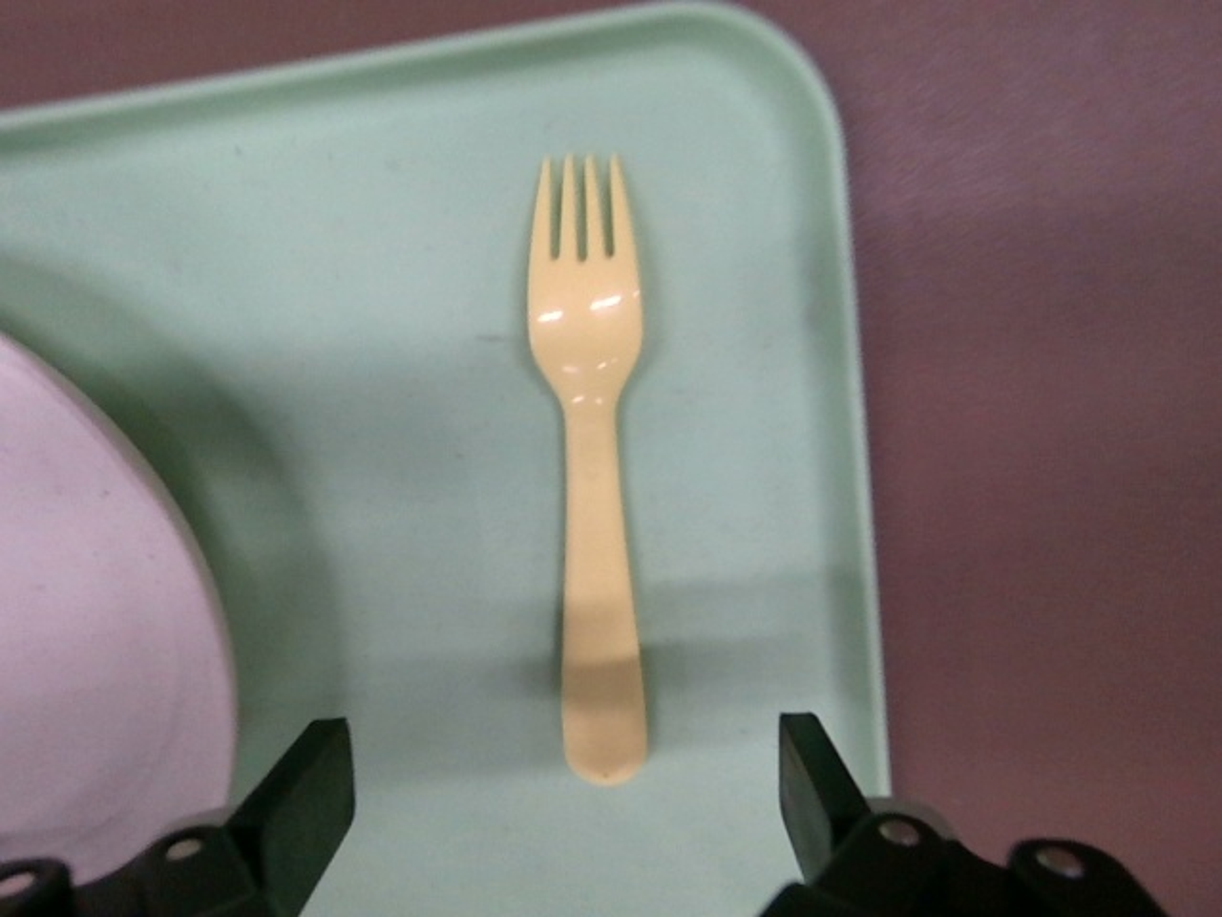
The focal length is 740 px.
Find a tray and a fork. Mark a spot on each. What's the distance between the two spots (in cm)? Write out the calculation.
Tray: pixel (270, 262), depth ≈ 17.1 cm
Fork: pixel (583, 287), depth ≈ 16.4 cm
Gap in the image plane ≈ 7.4 cm
Depth gap = 17.1 - 16.4 = 0.7 cm
Distance = √(gap in the image plane² + depth gap²) = √(7.4² + 0.7²) = 7.4 cm
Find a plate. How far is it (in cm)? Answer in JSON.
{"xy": [117, 669], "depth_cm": 19.1}
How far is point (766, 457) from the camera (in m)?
0.181
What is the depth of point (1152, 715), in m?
0.200
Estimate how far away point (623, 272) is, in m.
0.163
